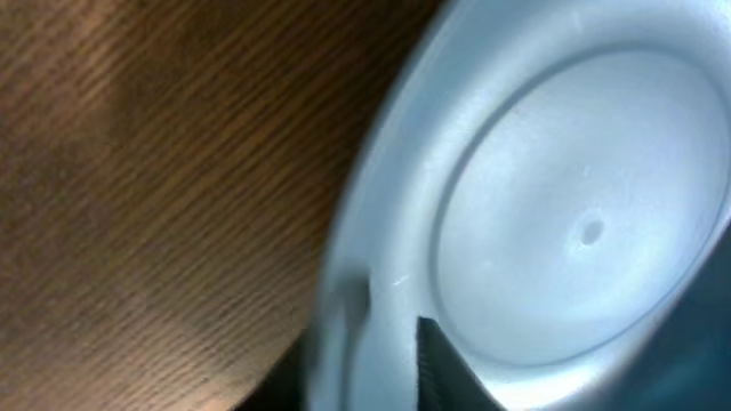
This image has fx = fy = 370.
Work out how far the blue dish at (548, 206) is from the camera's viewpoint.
4.1 in

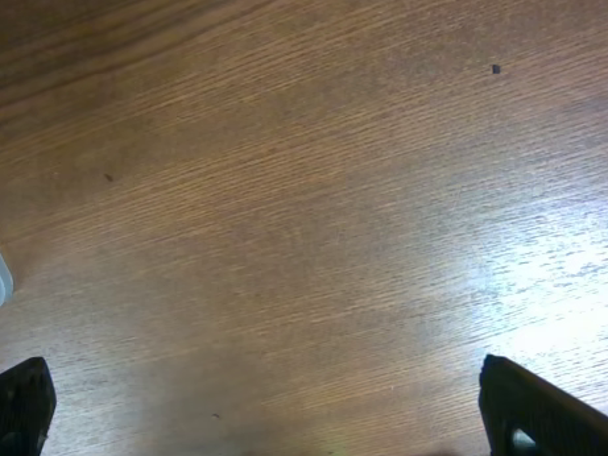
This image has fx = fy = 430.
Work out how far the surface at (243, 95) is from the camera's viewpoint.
9.3 in

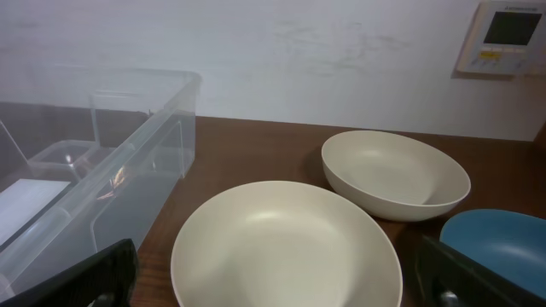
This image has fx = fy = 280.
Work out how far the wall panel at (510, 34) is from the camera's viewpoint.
19.1 in

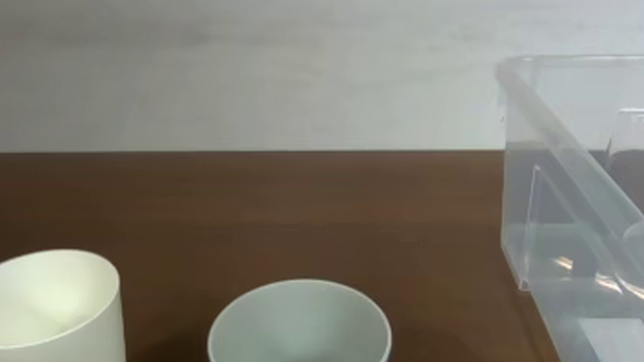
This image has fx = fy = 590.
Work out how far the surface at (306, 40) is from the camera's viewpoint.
23.2 in

